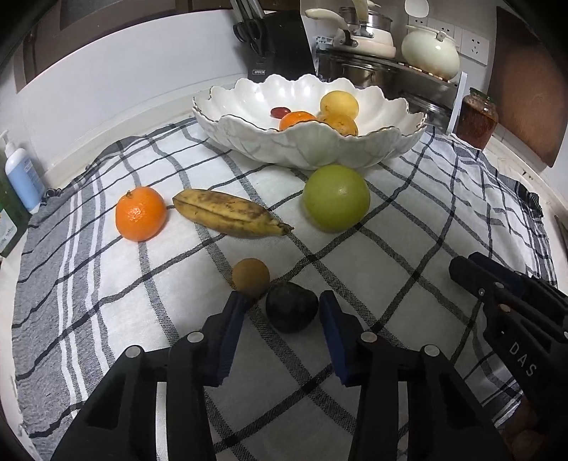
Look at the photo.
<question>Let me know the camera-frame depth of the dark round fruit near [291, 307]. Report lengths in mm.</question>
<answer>About 107mm.</answer>
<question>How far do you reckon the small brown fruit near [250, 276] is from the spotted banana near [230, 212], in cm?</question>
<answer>About 4.8cm.</answer>
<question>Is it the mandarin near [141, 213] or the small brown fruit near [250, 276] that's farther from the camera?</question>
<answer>The mandarin.</answer>
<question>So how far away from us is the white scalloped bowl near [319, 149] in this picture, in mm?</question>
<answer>About 157mm.</answer>
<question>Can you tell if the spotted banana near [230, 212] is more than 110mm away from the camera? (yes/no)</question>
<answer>Yes.</answer>
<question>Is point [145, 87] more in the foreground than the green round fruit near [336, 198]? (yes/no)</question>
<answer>No.</answer>
